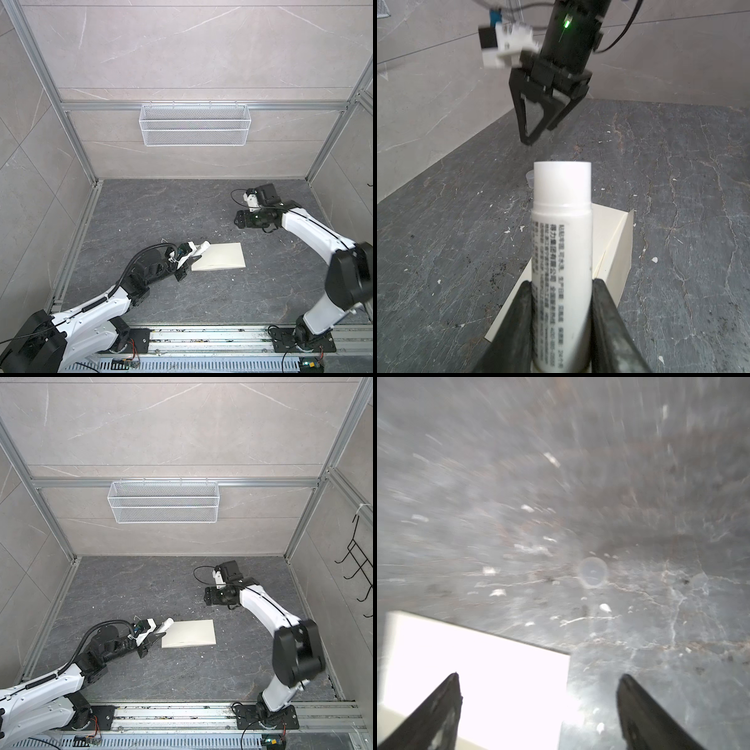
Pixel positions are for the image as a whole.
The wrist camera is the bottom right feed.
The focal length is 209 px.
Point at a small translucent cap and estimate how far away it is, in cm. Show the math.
Location: (592, 572)
Opposite edges: (577, 572), (608, 572)
Size in pixels = 608 - 577 = 31 px
Real size ≈ 3.0 cm
Distance from the camera = focal length × real size / size in pixels = 209 × 3.0 / 31 = 20.2 cm
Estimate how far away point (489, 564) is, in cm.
23.1
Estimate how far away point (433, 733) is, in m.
0.065
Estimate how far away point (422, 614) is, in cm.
25.0
